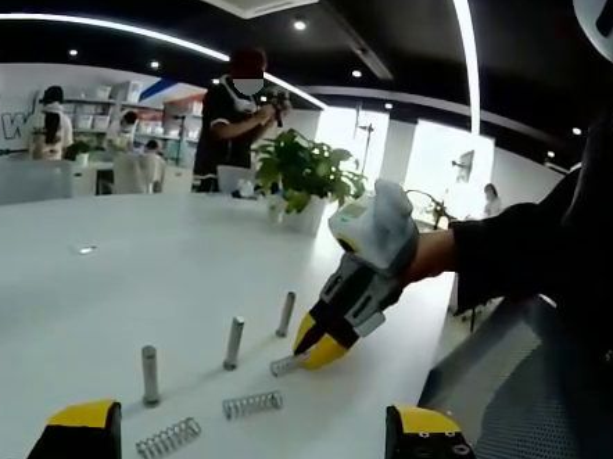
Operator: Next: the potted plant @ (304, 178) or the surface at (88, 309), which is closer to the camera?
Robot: The surface at (88, 309).
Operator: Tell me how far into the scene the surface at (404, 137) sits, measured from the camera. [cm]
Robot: 540.6 cm.
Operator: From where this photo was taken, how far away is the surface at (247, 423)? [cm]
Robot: 20.1 cm.
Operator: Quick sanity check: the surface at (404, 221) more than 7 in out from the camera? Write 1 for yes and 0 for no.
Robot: 1
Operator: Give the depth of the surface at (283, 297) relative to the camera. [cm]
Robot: 46.2 cm.
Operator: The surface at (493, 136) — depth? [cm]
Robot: 436.9 cm.
